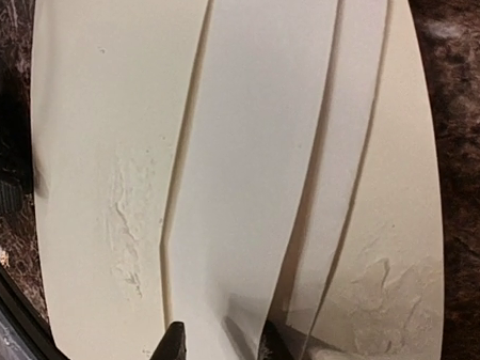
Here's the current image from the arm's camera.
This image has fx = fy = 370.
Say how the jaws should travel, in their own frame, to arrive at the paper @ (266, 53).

11 millimetres to the right; 71 millimetres up; 24 millimetres forward

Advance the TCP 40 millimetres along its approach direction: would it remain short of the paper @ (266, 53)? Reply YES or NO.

NO

